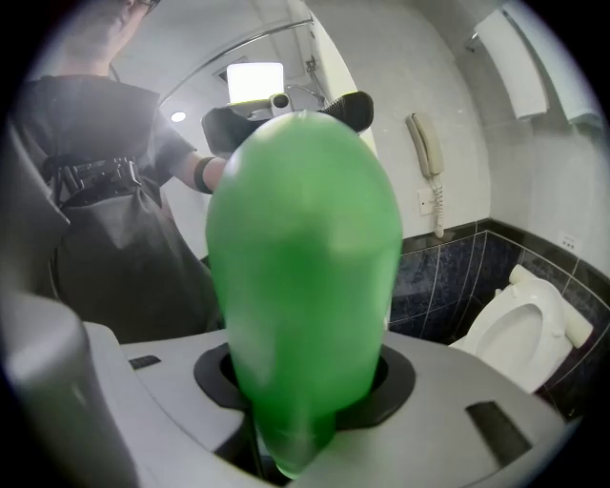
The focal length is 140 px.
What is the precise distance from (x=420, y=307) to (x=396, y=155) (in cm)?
71.6

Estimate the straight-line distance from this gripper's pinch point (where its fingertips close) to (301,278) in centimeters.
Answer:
7.8

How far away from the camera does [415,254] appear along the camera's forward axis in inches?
19.80

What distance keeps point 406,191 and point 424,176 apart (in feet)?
0.293

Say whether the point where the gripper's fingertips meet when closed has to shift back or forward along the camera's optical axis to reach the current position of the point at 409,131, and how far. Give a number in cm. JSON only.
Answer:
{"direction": "forward", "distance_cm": 23.5}

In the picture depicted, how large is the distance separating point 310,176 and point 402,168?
54.1cm

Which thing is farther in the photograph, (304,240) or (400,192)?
(400,192)

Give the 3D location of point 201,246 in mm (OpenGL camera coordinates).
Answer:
(-1029, 12, -1233)

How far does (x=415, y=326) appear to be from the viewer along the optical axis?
2.148ft

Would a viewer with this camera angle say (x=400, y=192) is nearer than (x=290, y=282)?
No

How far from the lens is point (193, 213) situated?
1124mm

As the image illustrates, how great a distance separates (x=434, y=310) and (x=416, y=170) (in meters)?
0.729

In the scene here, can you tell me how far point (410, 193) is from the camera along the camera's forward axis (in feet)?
1.389

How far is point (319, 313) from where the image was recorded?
0.141 feet

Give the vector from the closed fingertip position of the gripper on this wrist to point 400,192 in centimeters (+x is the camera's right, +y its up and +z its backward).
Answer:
(33.5, 24.6, -32.3)

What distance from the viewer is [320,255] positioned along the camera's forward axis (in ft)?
0.138

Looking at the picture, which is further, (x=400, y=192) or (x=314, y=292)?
(x=400, y=192)

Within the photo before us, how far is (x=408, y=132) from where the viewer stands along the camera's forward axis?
347 millimetres

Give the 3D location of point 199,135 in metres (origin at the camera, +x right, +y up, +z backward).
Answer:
(-1.115, 1.171, -1.070)

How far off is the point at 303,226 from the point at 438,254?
72.8cm

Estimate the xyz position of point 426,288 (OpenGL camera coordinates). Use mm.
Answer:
(573, -194, -555)

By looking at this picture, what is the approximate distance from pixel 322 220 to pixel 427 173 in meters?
0.565

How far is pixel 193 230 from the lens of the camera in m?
1.178

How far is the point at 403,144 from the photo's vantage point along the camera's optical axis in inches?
14.43
